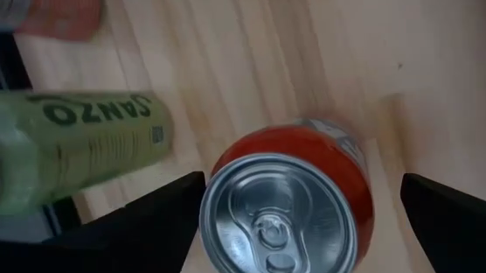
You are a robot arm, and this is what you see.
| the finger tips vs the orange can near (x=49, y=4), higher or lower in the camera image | lower |
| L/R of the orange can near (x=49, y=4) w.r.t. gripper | left |
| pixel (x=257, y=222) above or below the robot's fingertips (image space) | below |
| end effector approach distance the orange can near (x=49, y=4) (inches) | 4.8 |
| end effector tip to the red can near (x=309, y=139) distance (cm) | 2.3 |
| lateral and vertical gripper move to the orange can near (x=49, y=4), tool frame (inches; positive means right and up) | (-6.9, 3.0) |
